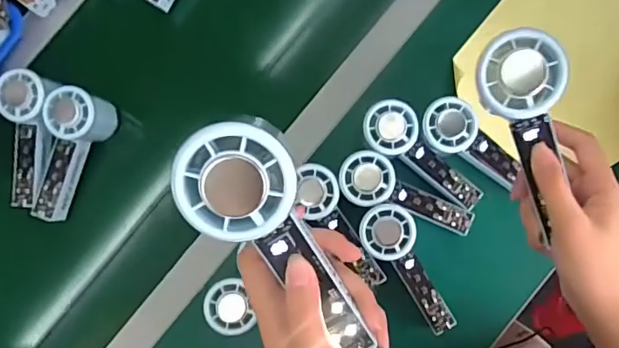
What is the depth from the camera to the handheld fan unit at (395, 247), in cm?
53.6
